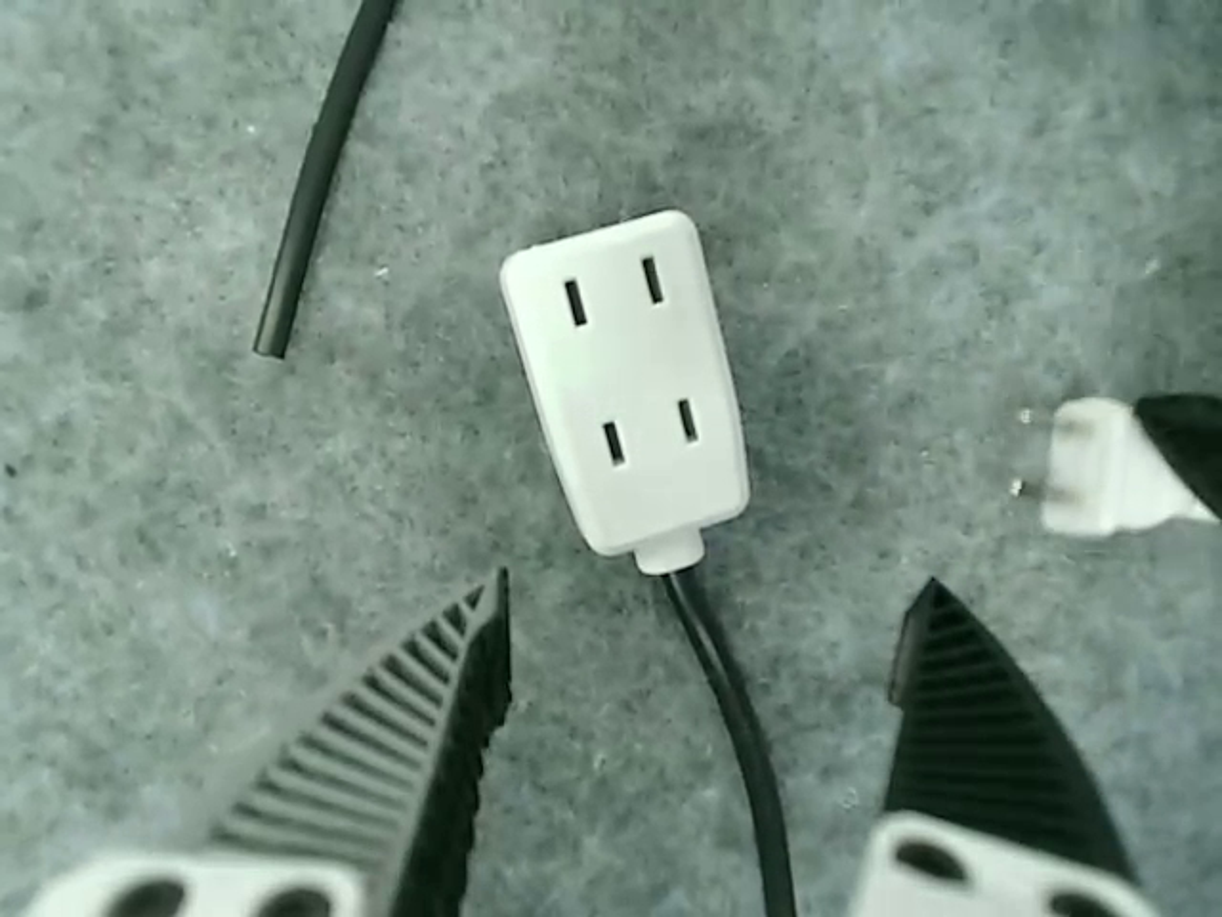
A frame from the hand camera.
Measure longest side of the white outlet block. Reply in plain English. -> Probably 0.06 m.
Measure the width of the white outlet block from the image. Reply in plain English. -> Maybe 0.03 m.
